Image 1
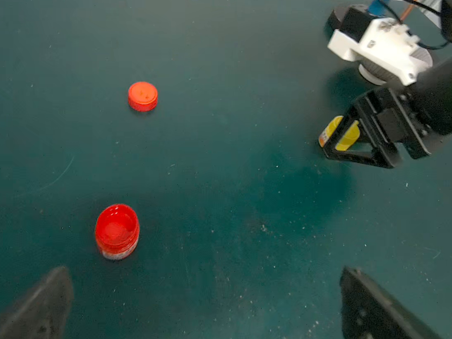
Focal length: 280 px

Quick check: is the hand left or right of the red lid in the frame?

Right

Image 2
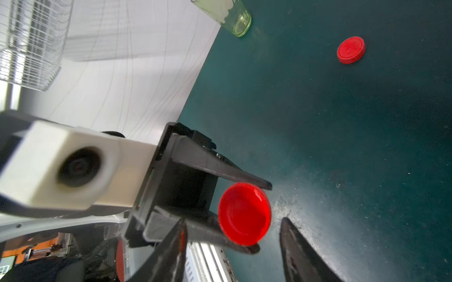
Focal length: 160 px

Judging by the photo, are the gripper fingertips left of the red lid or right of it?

Left

